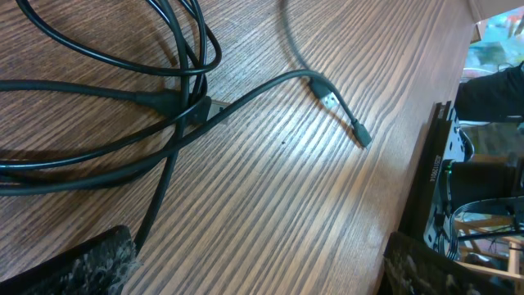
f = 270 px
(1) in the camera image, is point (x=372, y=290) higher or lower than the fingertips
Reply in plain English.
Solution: Point (x=372, y=290) is lower in the camera image.
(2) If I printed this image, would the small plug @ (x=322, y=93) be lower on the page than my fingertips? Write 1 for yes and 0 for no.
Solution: 0.
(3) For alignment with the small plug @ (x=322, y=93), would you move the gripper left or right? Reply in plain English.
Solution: Right for the small plug @ (x=322, y=93).
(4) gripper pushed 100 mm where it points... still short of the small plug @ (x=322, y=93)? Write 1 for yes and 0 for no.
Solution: 1
